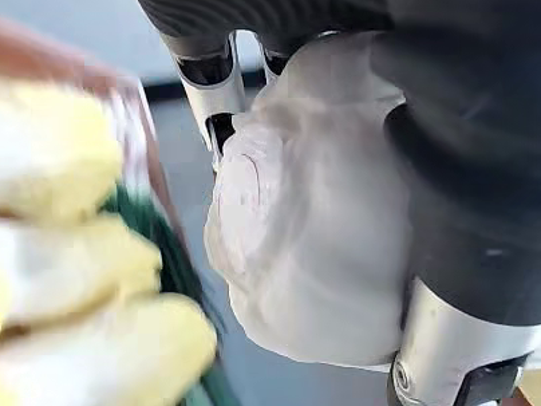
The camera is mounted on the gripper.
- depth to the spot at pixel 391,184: 7.8 centimeters
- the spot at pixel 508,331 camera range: 7.1 centimeters
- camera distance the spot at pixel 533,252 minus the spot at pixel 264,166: -3.7 centimeters
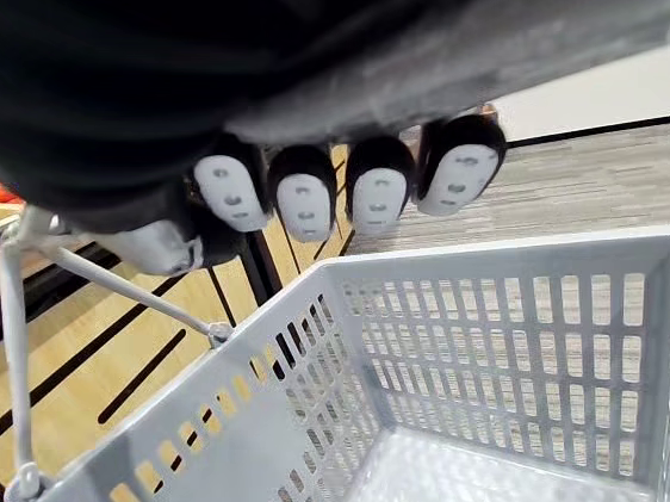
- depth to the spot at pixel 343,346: 34.1 centimeters
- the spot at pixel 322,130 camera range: 6.8 centimeters
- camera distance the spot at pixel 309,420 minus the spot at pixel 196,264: 19.3 centimeters
